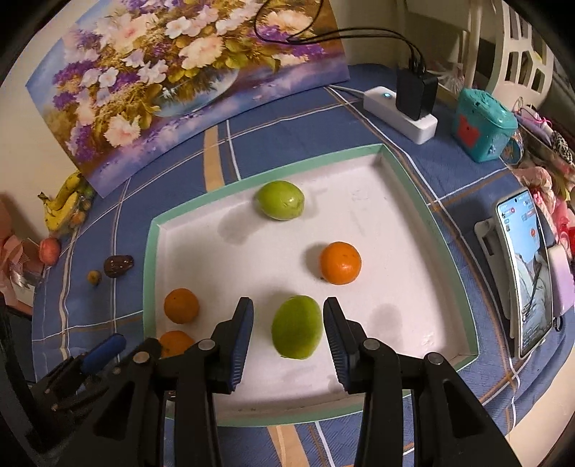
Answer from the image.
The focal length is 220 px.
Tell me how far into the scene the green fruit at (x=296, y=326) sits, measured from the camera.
14.7 centimetres
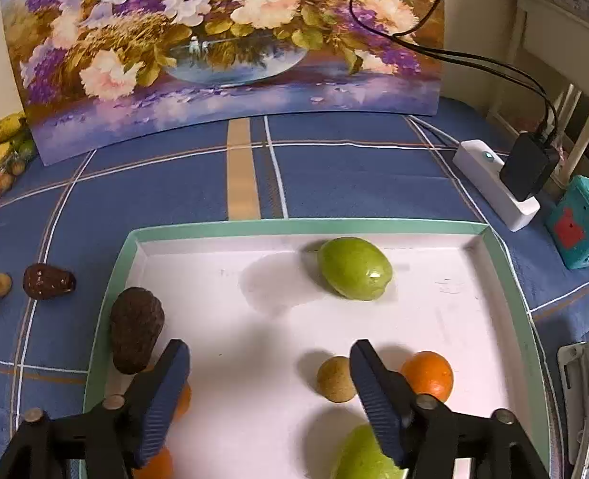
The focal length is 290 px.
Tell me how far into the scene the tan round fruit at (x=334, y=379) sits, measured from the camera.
14.4 centimetres
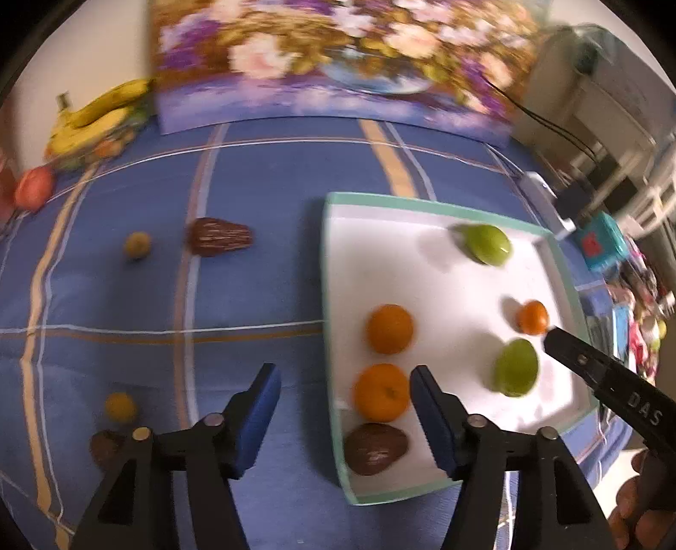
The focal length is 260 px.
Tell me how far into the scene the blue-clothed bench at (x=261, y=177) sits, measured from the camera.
24.9 centimetres
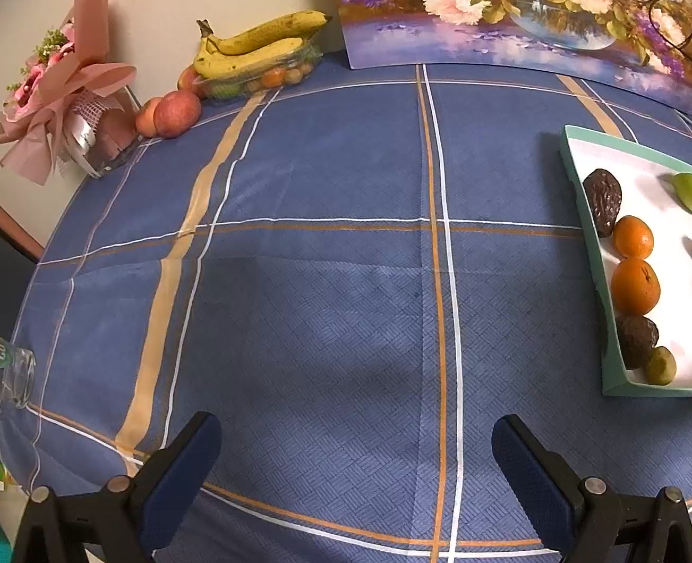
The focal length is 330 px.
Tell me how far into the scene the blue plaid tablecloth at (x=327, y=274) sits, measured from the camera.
22.6 centimetres
